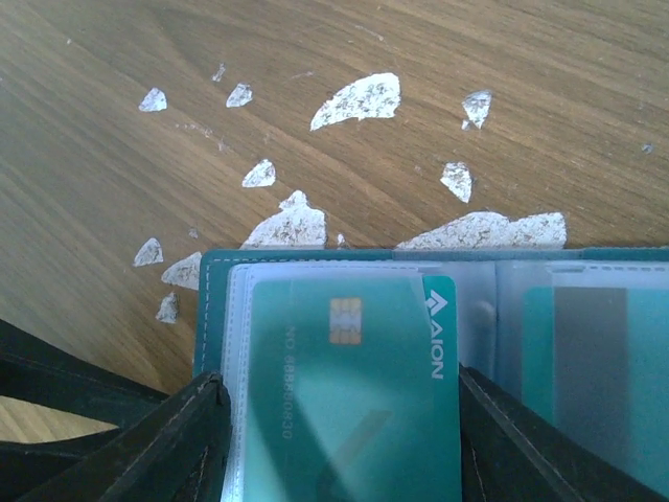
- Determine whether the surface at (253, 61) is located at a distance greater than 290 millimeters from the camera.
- Nope.
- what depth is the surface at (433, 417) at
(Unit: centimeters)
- 8.8 centimeters.
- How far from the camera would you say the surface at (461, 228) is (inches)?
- 4.0 inches.
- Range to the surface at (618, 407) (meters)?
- 0.082 meters.
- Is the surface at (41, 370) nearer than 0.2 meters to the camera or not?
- Yep.
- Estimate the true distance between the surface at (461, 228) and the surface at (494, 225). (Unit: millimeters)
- 8 millimeters.
